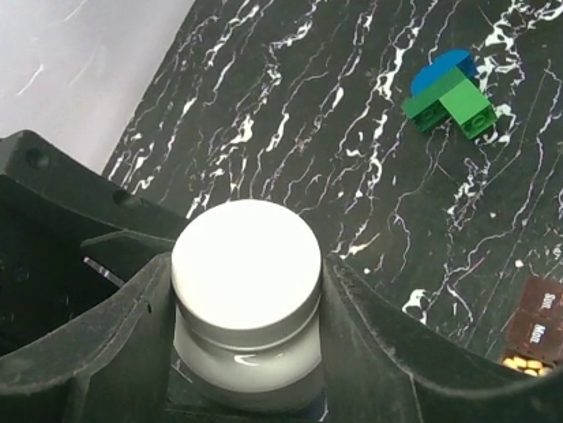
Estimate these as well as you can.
Of the spot at (187, 32) and the spot at (473, 75), the lower depth value goes to the spot at (473, 75).
Relative to the spot at (368, 223), the spot at (265, 70) is further back by 15.4cm.
Of the spot at (447, 10) and the spot at (7, 309), the lower depth value goes to the spot at (7, 309).
Along the camera's viewing axis, the spot at (2, 296) is 16.1cm out.
